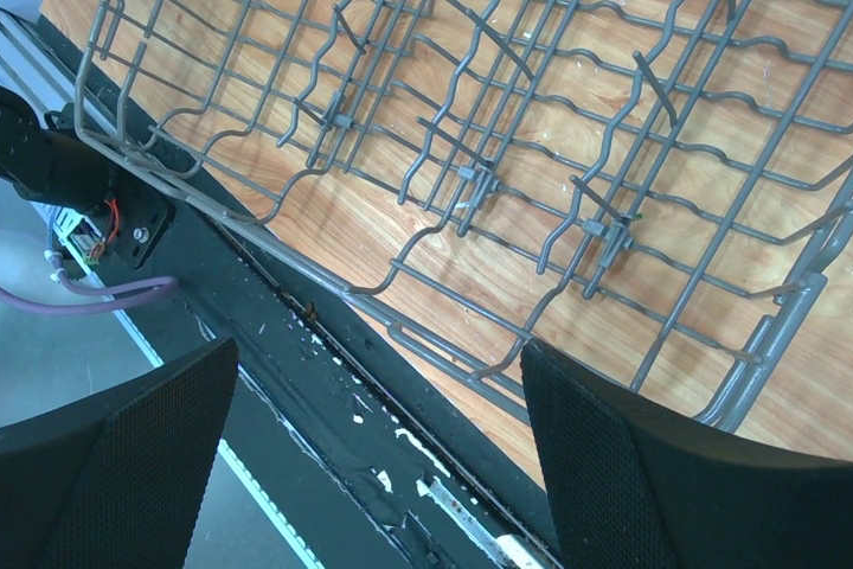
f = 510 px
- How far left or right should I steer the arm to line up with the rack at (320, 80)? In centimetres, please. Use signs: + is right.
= -5.4
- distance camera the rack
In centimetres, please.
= 38.4
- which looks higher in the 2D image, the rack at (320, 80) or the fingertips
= the rack at (320, 80)
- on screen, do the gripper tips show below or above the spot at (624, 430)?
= above
